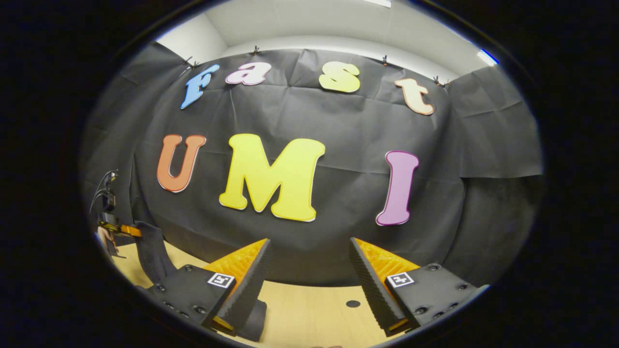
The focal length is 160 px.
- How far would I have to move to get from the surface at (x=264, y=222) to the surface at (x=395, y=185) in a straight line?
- Close to 47.3 centimeters.
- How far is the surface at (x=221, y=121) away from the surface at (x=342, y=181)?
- 55.5 centimeters
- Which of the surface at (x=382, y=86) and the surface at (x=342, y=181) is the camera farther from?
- The surface at (x=382, y=86).
